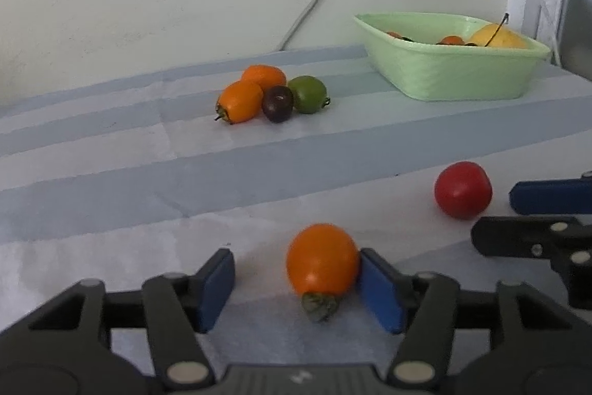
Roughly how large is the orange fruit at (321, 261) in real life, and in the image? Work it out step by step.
Actual size ≈ 2.9 cm
Endpoints: (304, 229), (340, 296)
Apparent size = √((340 − 304)² + (296 − 229)²) = 76 px
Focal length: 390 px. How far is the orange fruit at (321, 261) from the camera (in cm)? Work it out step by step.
Depth = focal length × actual size / apparent size = 390 × 2.9 / 76 = 14.9 cm
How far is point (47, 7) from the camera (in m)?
0.35
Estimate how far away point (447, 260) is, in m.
0.17
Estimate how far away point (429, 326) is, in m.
0.07
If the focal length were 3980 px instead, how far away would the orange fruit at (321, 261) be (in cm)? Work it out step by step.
Depth = focal length × actual size / apparent size = 3980 × 2.9 / 76 = 151.9 cm
